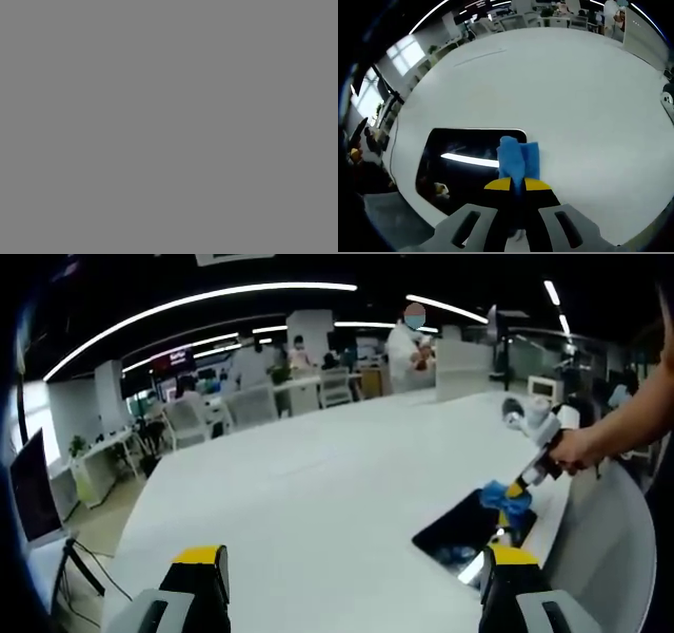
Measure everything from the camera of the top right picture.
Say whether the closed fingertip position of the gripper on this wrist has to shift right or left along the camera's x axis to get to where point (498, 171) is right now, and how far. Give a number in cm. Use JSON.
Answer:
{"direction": "left", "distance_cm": 3.0}

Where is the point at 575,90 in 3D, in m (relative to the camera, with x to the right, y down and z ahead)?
(0.128, -0.077, 0.185)

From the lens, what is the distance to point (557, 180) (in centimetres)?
11.9

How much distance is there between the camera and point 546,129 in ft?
0.520

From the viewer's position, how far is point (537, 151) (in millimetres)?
119

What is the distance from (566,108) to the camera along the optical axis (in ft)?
0.553

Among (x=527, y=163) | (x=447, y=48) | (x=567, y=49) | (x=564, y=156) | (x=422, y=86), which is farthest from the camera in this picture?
(x=447, y=48)

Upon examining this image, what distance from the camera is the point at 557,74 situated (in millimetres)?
221

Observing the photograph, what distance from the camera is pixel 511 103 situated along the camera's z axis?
201 millimetres

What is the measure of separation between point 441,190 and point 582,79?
35.9cm

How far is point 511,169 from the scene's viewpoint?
10.4 cm

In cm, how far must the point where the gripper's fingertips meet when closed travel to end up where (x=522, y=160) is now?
2.9

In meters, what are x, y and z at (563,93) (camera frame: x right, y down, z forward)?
(0.097, -0.068, 0.187)

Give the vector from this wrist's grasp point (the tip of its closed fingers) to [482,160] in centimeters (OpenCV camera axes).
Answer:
(-5.3, -1.0, 2.3)

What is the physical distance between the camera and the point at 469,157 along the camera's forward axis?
0.520 ft

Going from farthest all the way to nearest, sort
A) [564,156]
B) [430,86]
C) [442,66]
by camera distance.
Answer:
[442,66] > [430,86] > [564,156]

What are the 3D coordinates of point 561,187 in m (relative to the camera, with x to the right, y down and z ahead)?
(0.060, 0.072, 0.114)

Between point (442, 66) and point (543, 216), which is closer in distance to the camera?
point (543, 216)

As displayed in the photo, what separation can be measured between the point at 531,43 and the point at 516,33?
0.342m

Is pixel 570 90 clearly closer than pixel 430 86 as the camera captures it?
Yes

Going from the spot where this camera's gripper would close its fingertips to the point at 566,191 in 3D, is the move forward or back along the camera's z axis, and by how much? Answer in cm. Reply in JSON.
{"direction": "back", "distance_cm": 1.9}

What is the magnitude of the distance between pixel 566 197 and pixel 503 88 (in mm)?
231

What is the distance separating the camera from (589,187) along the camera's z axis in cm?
10.2

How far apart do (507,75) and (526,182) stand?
0.243 meters

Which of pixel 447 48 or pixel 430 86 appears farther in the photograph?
pixel 447 48

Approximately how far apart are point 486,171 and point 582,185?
0.130 metres

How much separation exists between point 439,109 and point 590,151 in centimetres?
34.9
